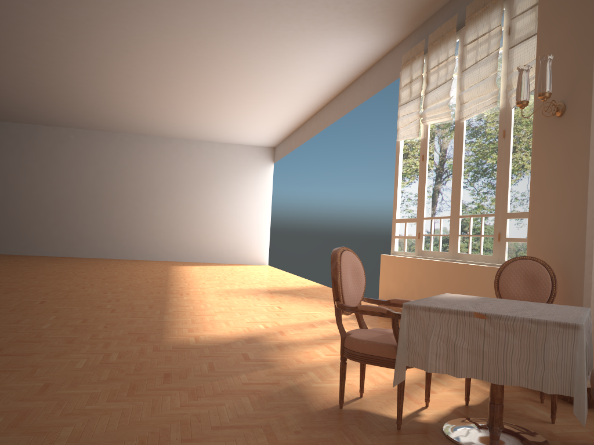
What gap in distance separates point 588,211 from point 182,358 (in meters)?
3.01

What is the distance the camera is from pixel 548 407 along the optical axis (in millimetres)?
3208

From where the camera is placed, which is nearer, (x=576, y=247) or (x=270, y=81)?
(x=576, y=247)

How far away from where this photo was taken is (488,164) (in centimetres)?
520

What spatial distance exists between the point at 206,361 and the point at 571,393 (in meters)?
2.54

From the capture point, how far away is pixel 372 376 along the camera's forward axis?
3.71m

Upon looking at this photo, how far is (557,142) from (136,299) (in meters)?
5.62

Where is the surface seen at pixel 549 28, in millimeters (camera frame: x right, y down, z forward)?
(1815, -1446, 3704)

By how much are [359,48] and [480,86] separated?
10.6ft

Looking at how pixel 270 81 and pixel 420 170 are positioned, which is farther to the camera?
pixel 270 81

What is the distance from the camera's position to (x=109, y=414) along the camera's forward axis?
2.68 meters

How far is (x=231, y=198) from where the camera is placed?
17099 millimetres

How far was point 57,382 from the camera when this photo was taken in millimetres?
3158

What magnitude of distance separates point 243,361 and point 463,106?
3.67 m

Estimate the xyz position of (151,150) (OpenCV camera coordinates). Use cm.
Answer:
(-468, -250, 1651)

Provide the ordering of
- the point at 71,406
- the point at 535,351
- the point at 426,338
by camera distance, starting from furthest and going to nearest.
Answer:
the point at 71,406, the point at 426,338, the point at 535,351

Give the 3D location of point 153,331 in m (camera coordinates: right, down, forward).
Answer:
(-1.37, 0.98, 4.91)

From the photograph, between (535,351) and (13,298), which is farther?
(13,298)

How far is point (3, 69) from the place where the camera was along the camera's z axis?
10198mm

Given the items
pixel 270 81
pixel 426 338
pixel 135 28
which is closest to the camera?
pixel 426 338

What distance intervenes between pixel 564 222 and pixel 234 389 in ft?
7.99

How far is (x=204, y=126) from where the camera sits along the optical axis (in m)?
14.6

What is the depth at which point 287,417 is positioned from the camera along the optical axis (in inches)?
109
